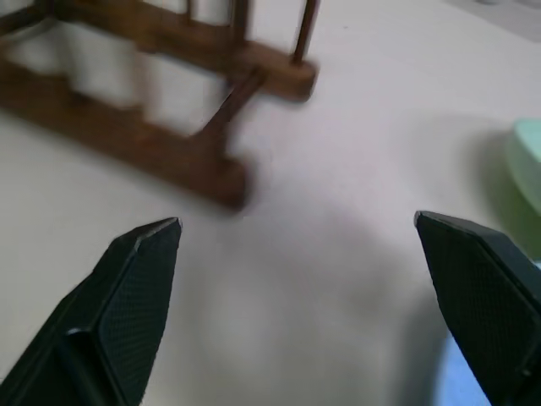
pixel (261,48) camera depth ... 24.9cm
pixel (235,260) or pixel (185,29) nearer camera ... pixel (235,260)
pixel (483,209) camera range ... 20.9cm
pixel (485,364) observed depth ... 6.9cm
